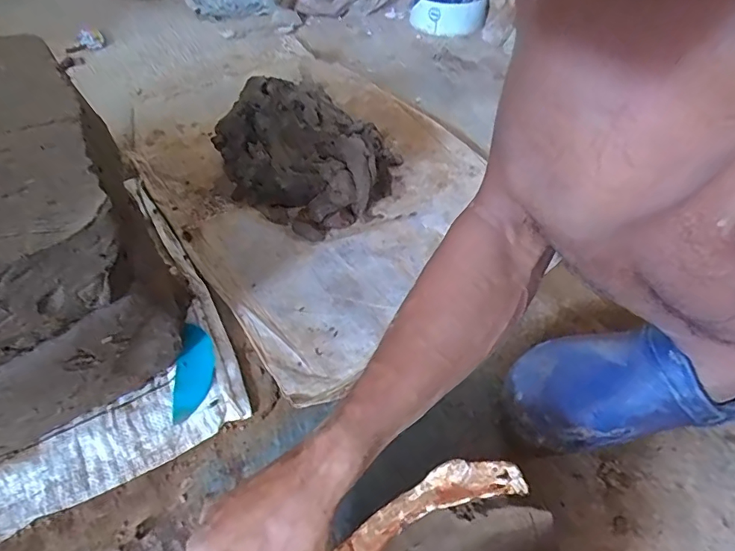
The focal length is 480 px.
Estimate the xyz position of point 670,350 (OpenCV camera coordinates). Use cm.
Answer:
(25.8, 6.4, 41.0)

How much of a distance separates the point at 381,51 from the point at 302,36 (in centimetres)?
18.6

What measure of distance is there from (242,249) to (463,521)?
42.3 cm

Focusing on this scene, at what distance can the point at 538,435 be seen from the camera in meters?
0.43

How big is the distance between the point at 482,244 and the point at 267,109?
399 mm

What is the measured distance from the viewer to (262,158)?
24.93 inches

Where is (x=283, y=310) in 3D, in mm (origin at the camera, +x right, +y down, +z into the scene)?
(-99, 42, 564)

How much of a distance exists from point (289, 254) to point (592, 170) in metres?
0.49

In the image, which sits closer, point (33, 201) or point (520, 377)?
point (33, 201)

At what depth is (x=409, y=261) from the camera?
606 millimetres

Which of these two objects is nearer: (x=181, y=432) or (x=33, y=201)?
(x=33, y=201)

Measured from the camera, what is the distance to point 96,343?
402 millimetres

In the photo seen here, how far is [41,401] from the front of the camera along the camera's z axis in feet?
1.33

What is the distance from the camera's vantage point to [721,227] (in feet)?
0.60

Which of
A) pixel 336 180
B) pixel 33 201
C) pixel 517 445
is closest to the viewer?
pixel 33 201

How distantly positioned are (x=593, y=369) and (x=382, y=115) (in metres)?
0.55

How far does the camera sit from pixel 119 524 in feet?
1.38

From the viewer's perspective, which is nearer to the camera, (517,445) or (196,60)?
(517,445)

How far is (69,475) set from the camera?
441mm

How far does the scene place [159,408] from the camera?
480 mm

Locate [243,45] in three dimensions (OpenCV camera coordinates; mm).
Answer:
(-262, -486, 1014)

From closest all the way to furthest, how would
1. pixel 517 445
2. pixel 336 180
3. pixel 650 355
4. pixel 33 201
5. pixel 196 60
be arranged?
pixel 33 201
pixel 650 355
pixel 517 445
pixel 336 180
pixel 196 60

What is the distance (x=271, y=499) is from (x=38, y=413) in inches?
10.30
